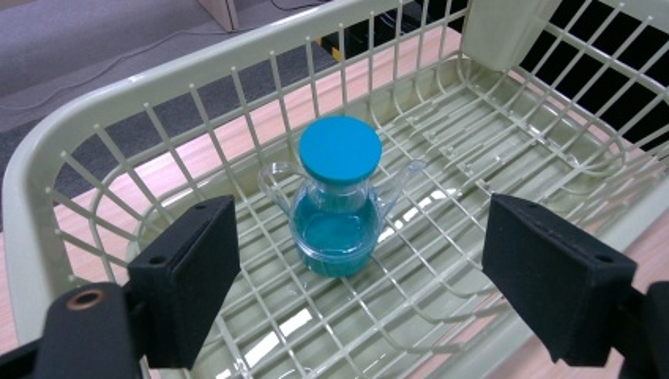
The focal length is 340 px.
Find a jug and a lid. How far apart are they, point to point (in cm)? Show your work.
Jug: pixel (338, 209), depth ≈ 19.5 cm
Lid: pixel (340, 142), depth ≈ 17.8 cm
Difference in the image plane ≈ 3.5 cm
Depth difference = 19.5 − 17.8 = 1.7 cm
Total distance = √(difference in the image plane² + depth difference²) = √(3.5² + 1.7²) = 3.9 cm
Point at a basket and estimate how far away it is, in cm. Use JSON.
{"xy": [417, 319], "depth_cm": 26.8}
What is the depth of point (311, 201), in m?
0.201
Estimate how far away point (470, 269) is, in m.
0.295
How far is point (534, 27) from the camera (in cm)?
29.6
